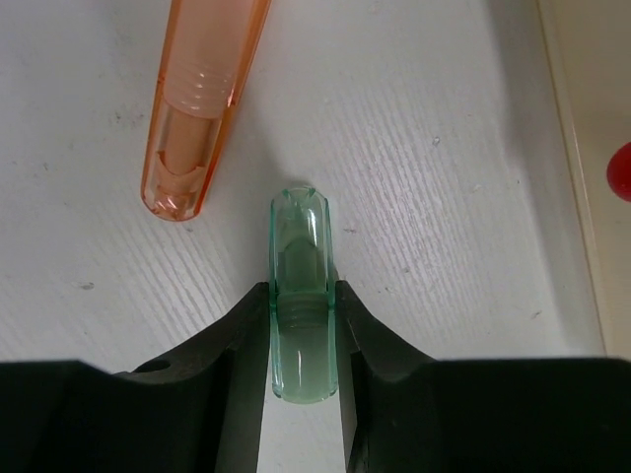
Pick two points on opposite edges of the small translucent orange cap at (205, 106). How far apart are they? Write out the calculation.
Actual size ≈ 2.3 cm
Edges: (156, 92), (233, 114)
Size in pixels = √((233 − 156)² + (114 − 92)²) = 80 px
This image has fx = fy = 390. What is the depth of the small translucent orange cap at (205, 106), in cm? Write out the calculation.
Distance = focal length × actual size / size in pixels = 390 × 2.3 / 80 = 11.2 cm
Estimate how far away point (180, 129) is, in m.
0.118
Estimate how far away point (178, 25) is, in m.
0.111
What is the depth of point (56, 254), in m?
0.137
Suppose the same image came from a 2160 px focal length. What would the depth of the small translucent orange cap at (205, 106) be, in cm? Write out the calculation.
Distance = focal length × actual size / size in pixels = 2160 × 2.3 / 80 = 62.1 cm
